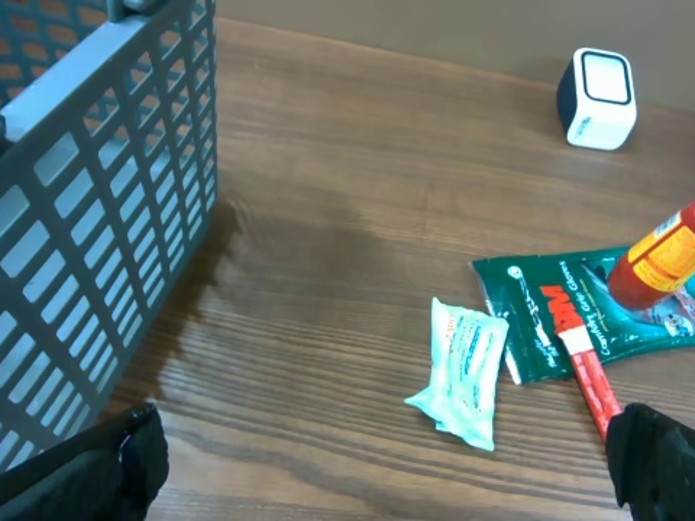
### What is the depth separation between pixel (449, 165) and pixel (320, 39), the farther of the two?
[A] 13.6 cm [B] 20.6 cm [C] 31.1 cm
[A]

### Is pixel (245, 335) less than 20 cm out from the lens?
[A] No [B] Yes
[A]

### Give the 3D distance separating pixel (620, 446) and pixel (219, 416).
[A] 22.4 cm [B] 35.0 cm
[B]

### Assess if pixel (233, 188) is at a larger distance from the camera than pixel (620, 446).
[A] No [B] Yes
[B]

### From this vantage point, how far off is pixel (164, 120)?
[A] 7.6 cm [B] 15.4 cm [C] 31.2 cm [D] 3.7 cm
[C]

